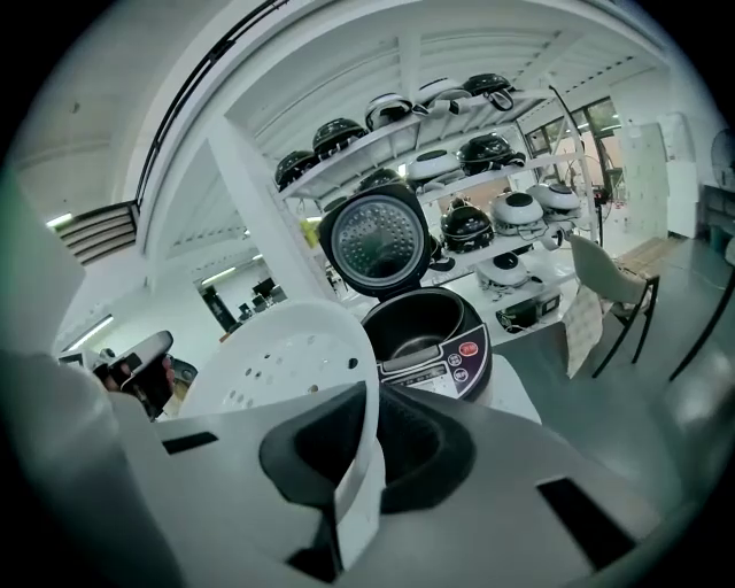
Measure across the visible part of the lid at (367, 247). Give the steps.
Physical span ≈ 26.5 cm
Endpoints: (329, 261), (427, 226)
Span in the image = √((427 - 329)² + (261 - 226)²) = 104 px
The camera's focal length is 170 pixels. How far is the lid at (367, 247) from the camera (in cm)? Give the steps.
Depth = focal length · physical span / span in the image = 170 · 26.5 / 104 = 43.3 cm
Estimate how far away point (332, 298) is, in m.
1.230
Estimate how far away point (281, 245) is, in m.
0.972
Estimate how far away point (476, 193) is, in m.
4.019
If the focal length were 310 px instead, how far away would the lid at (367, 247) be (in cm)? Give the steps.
Depth = focal length · physical span / span in the image = 310 · 26.5 / 104 = 79.0 cm
